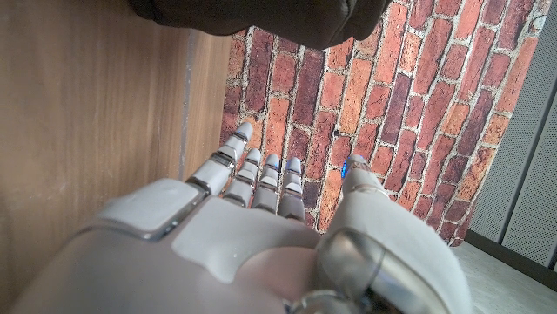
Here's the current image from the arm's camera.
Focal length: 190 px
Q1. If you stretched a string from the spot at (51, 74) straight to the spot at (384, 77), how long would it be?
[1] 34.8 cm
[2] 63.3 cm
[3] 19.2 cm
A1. 2

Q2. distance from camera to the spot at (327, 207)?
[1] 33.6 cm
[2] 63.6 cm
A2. 2

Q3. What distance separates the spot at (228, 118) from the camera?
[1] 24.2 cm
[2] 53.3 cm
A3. 2

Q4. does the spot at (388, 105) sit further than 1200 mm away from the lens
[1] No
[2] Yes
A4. 1

